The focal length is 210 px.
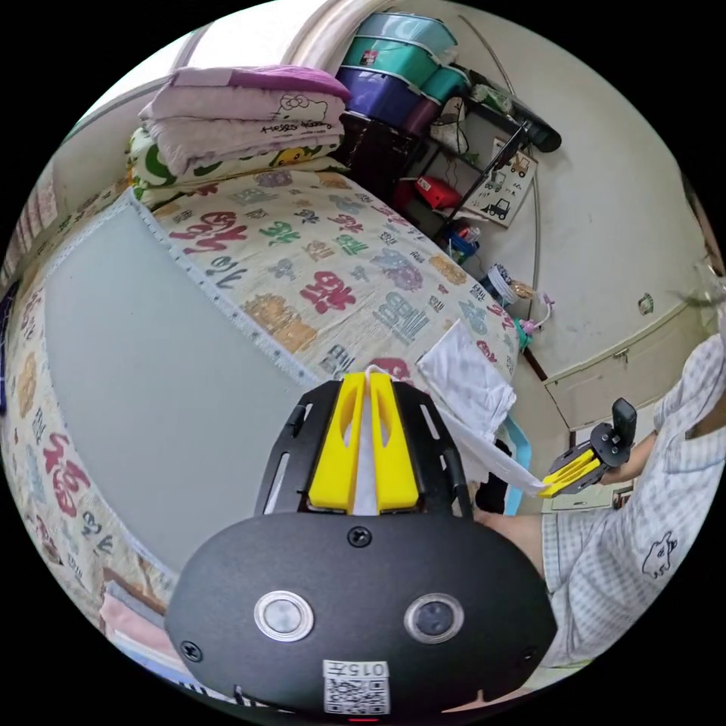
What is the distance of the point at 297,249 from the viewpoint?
1.912 feet

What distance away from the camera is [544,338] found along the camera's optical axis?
6.303 ft

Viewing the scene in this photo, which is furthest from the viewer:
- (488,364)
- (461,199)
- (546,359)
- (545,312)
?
(546,359)

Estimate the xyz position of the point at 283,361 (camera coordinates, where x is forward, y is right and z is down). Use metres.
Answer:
(0.448, -0.178, -0.021)

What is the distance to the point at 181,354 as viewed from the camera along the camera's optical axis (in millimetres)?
347

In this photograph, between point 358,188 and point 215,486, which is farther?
point 358,188

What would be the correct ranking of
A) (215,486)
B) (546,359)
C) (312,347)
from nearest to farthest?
(215,486)
(312,347)
(546,359)

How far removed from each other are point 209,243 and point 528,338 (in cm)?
254.8

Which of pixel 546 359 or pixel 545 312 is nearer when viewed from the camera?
pixel 545 312

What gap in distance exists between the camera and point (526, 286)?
5.039 feet

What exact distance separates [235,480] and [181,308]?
403 mm

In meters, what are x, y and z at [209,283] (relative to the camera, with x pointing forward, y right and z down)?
(0.427, -0.397, -0.223)

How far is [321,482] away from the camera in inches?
2.57

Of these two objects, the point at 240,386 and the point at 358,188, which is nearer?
the point at 240,386

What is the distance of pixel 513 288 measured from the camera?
1.536 m

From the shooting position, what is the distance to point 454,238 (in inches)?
61.35

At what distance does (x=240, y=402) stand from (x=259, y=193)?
0.848m

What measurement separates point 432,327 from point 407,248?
0.422m

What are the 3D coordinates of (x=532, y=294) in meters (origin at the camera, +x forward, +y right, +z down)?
(1.513, 1.529, -0.697)

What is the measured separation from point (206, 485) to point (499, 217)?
2484 millimetres

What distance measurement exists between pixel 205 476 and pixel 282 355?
11.73 inches

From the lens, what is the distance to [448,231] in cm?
156.2

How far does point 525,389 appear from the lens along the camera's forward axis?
2015 mm
